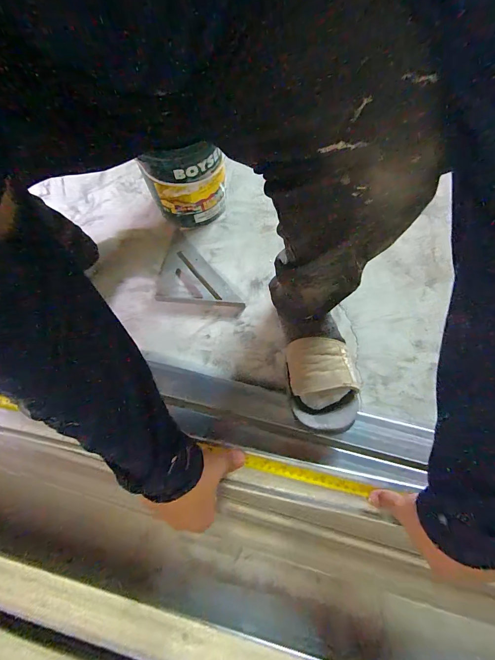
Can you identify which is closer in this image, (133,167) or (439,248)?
(439,248)

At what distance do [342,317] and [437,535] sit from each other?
0.37 meters

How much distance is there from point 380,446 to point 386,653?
21.8 centimetres

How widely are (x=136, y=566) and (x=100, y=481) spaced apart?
113 millimetres

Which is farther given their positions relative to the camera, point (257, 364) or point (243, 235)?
point (243, 235)

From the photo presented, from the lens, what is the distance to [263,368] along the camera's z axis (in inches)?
22.32

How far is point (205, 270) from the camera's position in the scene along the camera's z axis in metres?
0.65

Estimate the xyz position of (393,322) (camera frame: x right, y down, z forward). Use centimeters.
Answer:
(26.3, -2.0, 57.4)

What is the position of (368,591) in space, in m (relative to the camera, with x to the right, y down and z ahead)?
(0.152, 0.319, 0.437)

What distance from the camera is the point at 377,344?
0.57 metres

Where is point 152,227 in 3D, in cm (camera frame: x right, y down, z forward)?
(-20.4, -22.9, 68.7)

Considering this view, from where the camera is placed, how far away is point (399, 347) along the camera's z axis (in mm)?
556

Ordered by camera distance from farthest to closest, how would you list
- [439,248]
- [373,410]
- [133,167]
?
[133,167] → [439,248] → [373,410]

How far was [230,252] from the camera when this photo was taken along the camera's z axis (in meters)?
0.65

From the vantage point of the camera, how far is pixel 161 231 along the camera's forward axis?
2.240 feet

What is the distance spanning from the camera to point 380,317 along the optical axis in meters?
0.59

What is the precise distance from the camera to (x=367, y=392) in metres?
0.55

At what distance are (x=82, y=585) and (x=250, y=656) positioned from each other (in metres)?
0.21

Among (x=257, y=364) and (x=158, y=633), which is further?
(x=257, y=364)

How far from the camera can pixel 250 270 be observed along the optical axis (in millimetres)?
627

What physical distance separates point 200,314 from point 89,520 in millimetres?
343

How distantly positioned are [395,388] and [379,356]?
0.06 metres

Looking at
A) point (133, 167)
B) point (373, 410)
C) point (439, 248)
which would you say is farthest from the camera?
point (133, 167)
